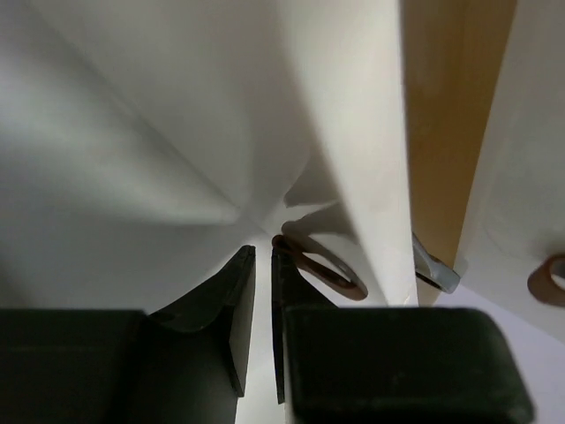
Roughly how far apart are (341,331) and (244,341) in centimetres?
8.9

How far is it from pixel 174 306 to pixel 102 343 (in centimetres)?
5.2

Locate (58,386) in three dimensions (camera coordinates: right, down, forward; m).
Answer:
(-0.019, 0.015, 0.030)

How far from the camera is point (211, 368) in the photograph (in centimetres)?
6.3

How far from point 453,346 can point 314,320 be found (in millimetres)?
13

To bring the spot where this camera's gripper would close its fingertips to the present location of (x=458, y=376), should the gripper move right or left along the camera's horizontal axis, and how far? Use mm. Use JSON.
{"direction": "right", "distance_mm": 21}

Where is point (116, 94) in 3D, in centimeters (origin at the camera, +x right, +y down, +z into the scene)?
(-4.7, -3.5, 10.0)

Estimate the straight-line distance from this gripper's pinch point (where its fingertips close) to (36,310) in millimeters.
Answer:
117

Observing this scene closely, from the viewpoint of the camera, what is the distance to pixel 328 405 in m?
0.029

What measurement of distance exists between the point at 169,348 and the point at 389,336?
1.14 inches

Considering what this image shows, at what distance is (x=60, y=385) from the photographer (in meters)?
0.030

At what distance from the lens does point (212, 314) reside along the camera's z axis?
7.5 cm

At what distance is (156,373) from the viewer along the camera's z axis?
0.045m

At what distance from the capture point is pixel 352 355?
0.103ft

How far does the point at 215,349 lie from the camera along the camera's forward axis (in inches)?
2.65

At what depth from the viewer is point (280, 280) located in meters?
0.101

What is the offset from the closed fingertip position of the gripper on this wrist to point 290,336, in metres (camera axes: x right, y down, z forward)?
(0.007, -0.004, -0.114)

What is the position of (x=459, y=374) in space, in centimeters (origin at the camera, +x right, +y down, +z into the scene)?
(1.6, 1.4, 3.0)

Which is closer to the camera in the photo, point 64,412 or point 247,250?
point 64,412

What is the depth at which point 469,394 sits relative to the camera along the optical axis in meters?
0.029

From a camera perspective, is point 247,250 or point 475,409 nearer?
point 475,409
